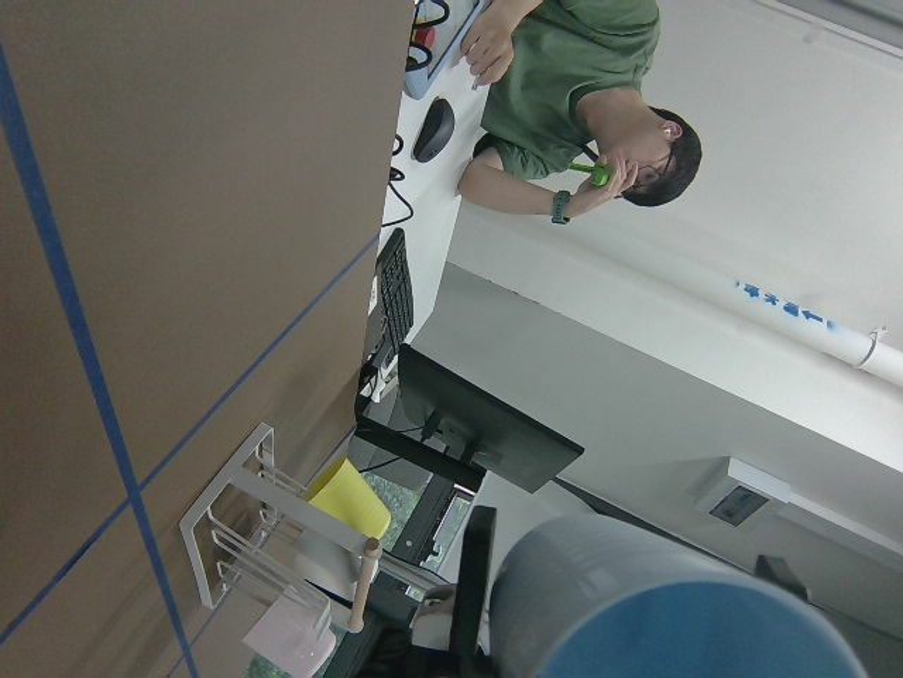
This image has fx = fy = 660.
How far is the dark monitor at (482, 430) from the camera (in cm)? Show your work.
Physical span ≈ 31.2 cm
Edge pixels: (399, 382), (557, 474)
Span in the image = √((557 − 399)² + (474 − 382)²) = 183 px
Depth = focal length × physical span ÷ span in the image = 660 × 31.2 ÷ 183 = 112.5 cm
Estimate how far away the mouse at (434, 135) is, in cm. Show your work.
Physical span ≈ 10.1 cm
Edge pixels: (424, 162), (447, 102)
Span in the image = √((447 − 424)² + (162 − 102)²) = 64 px
Depth = focal length × physical span ÷ span in the image = 660 × 10.1 ÷ 64 = 104.2 cm
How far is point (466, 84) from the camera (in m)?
1.181
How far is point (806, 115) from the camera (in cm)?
225.7
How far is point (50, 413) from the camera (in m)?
0.372
